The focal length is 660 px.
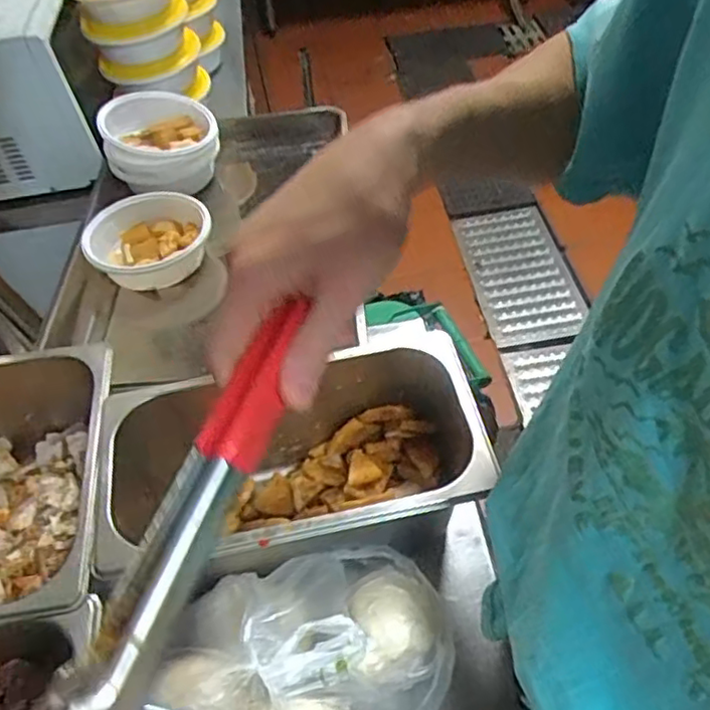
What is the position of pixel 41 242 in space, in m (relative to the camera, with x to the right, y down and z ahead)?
(-0.519, -0.186, 1.100)

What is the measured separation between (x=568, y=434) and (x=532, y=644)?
0.399 feet

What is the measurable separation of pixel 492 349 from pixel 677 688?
153.7 centimetres

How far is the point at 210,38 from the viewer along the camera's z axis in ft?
3.708

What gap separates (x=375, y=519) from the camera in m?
0.512

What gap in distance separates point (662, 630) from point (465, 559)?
33.1cm

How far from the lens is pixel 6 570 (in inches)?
23.60

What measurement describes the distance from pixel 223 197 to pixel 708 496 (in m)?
0.941

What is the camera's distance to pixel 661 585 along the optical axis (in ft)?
0.997

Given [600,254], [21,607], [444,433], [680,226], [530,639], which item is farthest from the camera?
[600,254]

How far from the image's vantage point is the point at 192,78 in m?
1.065

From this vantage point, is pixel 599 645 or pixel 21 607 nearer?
pixel 599 645

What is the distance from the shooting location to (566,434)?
35.5 cm

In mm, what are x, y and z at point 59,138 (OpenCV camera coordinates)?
(-423, -311, 952)

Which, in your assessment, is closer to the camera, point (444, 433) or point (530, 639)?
point (530, 639)

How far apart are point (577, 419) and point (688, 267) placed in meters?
0.108

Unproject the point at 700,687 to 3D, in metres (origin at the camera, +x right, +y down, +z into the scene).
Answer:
(0.151, 0.145, 0.290)

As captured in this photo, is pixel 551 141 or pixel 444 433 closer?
pixel 551 141

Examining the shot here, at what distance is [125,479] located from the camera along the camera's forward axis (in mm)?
586

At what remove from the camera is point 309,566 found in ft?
1.862

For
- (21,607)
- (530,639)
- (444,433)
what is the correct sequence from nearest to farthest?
(530,639) < (21,607) < (444,433)

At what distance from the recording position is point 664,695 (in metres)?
0.310

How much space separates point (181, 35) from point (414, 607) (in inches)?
34.00
